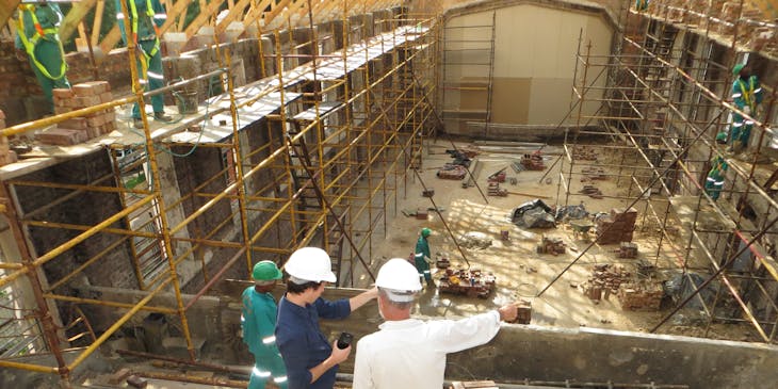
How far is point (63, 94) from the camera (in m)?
4.836
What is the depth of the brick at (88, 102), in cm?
480.1
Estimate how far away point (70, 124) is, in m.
4.824
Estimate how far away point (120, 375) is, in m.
4.709
